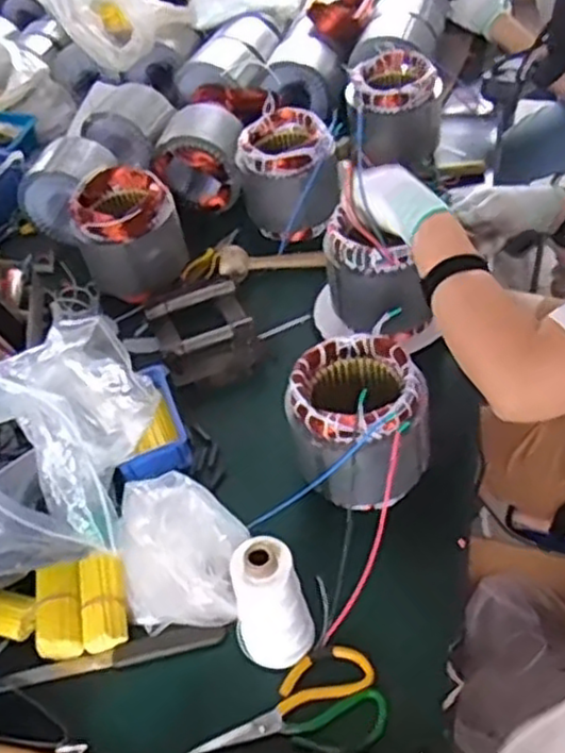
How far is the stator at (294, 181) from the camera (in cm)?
125.2
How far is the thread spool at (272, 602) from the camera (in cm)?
73.8
